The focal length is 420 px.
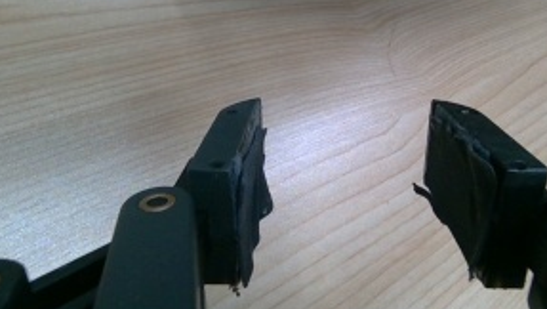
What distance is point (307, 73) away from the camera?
18.4 centimetres

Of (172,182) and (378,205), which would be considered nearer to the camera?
(172,182)

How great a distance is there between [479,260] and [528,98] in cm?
18.9

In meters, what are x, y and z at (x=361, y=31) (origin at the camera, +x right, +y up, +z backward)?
(0.045, 0.062, -0.204)

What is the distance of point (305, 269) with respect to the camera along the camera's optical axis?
0.497 ft

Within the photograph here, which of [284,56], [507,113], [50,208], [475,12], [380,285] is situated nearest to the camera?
[50,208]

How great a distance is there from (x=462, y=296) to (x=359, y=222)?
5.3 cm

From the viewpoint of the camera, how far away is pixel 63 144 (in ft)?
0.467

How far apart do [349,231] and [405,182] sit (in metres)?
0.037

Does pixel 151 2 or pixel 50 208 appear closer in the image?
pixel 50 208

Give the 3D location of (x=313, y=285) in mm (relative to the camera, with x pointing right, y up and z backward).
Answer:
(15, -46, -150)

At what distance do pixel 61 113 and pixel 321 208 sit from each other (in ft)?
0.323

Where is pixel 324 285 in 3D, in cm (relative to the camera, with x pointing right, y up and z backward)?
(1.9, -4.7, -15.1)

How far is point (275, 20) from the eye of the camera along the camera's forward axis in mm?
189

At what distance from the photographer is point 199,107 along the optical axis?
16.2cm

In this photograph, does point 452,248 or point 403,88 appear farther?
point 403,88

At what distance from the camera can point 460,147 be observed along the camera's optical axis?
8.5 cm

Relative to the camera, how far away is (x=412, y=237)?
16.9 centimetres

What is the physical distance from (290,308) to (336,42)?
0.394 ft

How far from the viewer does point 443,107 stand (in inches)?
3.77

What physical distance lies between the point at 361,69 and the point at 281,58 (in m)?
0.040

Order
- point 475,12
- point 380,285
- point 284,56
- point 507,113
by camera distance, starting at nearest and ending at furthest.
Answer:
point 380,285, point 284,56, point 507,113, point 475,12

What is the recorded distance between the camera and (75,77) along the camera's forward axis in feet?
0.498
